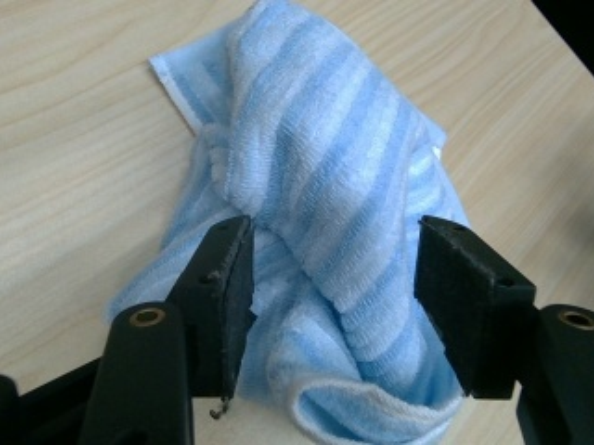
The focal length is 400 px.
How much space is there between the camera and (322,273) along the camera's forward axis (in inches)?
5.48

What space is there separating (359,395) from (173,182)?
12.9cm

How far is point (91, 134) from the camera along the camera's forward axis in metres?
0.185

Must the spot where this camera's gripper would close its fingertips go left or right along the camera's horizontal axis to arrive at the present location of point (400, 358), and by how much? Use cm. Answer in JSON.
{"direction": "right", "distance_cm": 2.4}

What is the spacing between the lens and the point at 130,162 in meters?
0.188

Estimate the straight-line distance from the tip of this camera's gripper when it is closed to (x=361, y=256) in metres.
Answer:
0.021

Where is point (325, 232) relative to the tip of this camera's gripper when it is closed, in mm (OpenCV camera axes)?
(-1, -4, 24)

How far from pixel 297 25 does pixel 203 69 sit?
0.233ft

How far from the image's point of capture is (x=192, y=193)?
7.20 inches

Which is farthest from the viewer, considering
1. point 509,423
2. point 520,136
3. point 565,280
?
point 520,136

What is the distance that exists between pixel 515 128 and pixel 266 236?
0.220 m

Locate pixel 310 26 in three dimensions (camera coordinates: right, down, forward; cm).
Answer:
(0.6, -7.8, 16.1)

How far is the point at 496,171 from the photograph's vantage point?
265 mm

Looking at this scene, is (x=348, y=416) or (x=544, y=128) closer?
(x=348, y=416)

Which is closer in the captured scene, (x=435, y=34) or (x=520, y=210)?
(x=520, y=210)

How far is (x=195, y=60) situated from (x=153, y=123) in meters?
0.044

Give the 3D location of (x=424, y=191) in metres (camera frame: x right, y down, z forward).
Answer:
(0.062, -0.015, 0.195)

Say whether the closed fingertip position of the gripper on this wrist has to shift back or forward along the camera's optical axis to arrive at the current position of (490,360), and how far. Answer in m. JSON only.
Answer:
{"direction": "back", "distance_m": 0.039}

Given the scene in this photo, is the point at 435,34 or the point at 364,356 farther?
the point at 435,34

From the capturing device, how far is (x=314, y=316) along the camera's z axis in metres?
0.137

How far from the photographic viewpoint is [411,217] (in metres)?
0.190

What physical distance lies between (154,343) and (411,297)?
9.9cm

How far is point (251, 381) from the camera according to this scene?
15.9cm

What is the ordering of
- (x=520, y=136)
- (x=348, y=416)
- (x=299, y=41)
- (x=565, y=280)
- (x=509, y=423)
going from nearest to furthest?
1. (x=348, y=416)
2. (x=299, y=41)
3. (x=509, y=423)
4. (x=565, y=280)
5. (x=520, y=136)

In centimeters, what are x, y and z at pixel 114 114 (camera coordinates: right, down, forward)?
(-8.7, -5.2, 19.2)

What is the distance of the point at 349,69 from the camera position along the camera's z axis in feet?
0.498

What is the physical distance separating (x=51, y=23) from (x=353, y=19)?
0.175 m
